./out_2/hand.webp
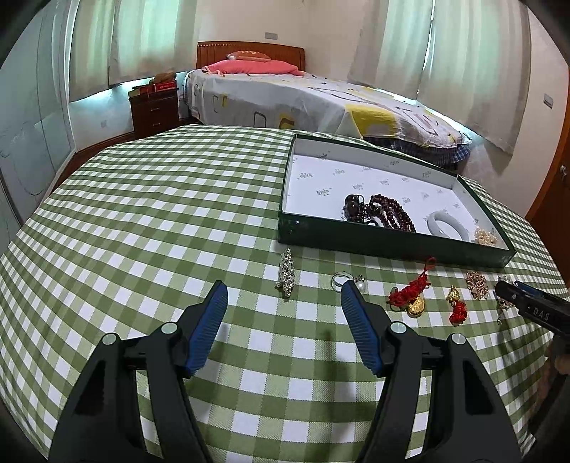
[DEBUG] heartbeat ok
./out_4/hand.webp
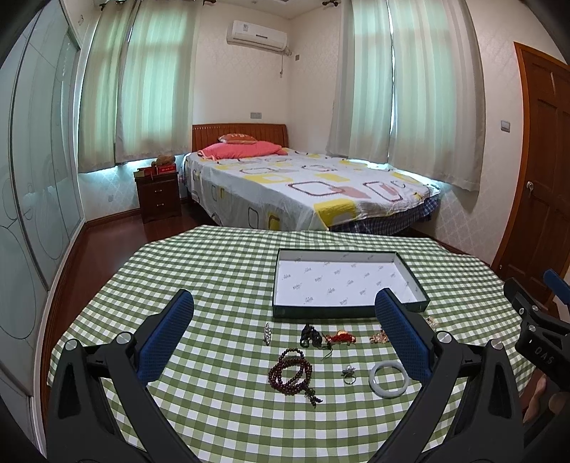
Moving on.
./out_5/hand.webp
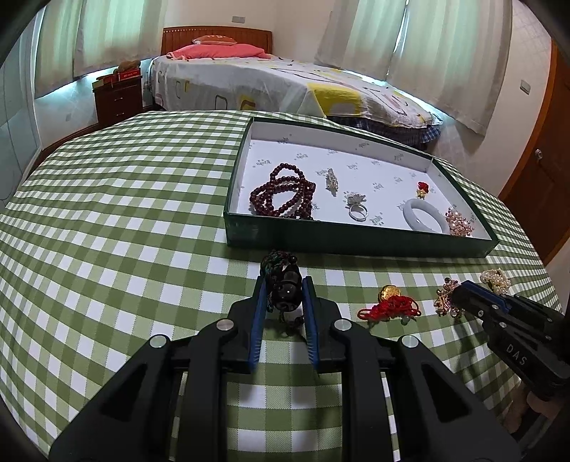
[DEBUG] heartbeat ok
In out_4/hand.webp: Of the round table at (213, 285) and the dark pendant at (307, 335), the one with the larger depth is the round table.
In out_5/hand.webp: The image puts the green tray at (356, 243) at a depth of 165 mm.
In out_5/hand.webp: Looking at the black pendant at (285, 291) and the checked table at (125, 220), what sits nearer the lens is the black pendant.
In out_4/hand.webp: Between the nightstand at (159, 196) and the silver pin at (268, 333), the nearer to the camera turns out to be the silver pin.
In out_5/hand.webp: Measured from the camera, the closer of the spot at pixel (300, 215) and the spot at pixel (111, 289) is the spot at pixel (111, 289).
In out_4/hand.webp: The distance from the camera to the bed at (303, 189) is 967 mm.
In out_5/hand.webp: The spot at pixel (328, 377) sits 108 mm from the camera.
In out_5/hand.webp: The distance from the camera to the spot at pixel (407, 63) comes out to 1131 mm.
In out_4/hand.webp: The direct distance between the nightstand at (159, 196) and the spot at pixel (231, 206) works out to 1177 mm.
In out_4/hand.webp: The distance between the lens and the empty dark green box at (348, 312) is 377 mm.
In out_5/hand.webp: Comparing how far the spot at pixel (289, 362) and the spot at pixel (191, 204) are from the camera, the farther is the spot at pixel (191, 204).
